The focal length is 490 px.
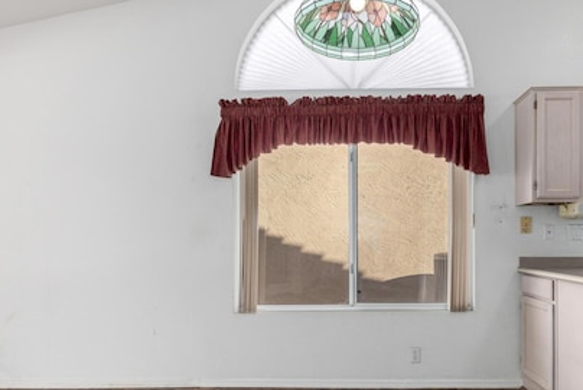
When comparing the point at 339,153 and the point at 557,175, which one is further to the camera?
the point at 339,153

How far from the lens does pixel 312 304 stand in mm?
3952

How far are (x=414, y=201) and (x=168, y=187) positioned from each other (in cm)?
201

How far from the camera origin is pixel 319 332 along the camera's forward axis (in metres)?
3.80

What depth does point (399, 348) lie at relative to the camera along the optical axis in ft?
12.1

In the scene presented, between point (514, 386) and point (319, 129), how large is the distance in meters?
2.53

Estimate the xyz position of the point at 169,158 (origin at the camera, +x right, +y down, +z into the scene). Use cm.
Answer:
(-96, -28, 412)

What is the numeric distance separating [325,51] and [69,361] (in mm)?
3313

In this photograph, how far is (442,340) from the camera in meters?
3.66

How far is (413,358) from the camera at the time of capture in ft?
12.0

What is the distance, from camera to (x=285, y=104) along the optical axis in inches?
154

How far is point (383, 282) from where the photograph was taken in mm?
3904

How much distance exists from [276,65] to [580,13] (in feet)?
8.16

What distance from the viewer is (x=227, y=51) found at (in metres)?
4.16

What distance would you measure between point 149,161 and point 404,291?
7.64 ft

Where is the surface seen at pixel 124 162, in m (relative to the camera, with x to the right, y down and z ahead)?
(-1.32, -0.24, 4.16)

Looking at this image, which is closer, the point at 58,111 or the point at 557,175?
the point at 557,175

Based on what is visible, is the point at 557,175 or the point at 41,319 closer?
the point at 557,175

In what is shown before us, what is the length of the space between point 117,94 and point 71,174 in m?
0.74

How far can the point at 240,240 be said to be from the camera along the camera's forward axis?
13.1 feet

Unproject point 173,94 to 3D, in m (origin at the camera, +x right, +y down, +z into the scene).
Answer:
(-0.93, -0.79, 4.17)
